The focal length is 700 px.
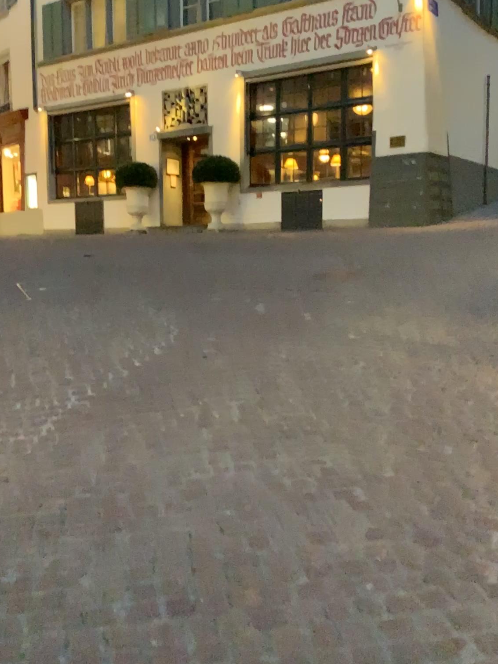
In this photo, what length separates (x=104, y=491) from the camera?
9.31 feet

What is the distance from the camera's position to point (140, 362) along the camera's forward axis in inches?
180

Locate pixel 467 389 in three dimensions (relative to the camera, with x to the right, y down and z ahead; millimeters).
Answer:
(1216, 318, 3929)

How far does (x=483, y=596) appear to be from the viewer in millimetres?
2143

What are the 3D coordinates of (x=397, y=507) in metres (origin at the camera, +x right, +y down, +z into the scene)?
(0.56, 0.66, 2.67)

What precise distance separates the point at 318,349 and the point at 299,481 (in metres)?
1.97

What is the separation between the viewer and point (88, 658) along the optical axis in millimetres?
1883

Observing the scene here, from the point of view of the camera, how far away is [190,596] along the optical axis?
2.15 m

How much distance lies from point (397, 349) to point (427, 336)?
0.37 m

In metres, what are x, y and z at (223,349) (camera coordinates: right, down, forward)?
(-0.18, 0.12, 4.87)

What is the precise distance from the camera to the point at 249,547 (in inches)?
95.1

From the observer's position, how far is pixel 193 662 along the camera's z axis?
1.87 metres

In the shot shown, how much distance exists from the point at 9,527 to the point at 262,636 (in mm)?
1094

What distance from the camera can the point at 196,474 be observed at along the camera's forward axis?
2.97 metres

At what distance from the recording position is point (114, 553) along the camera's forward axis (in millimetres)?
2383
